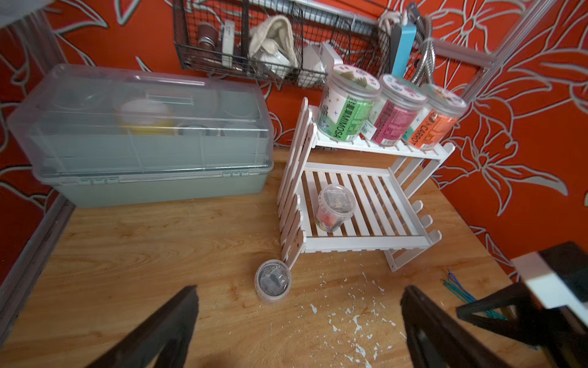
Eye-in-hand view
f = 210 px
Which ways, and how much each, should the gripper shift so its fingertips land on the container at (352, 88)?
Options: left 3 in, up 2 in, forward 10 in | right 3 in, down 2 in, forward 10 in | left 3 in, down 2 in, forward 10 in | right 3 in, up 2 in, forward 10 in
right 3 in, up 2 in, forward 10 in
